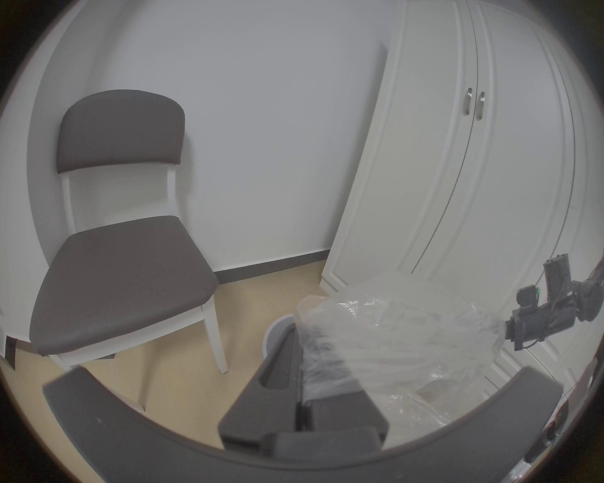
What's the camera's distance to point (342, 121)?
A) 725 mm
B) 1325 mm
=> A
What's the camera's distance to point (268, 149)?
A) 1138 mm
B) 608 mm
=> B
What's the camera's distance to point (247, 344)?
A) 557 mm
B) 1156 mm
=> A
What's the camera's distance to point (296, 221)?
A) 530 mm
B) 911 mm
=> B
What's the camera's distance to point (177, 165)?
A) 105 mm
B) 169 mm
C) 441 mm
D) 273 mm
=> C
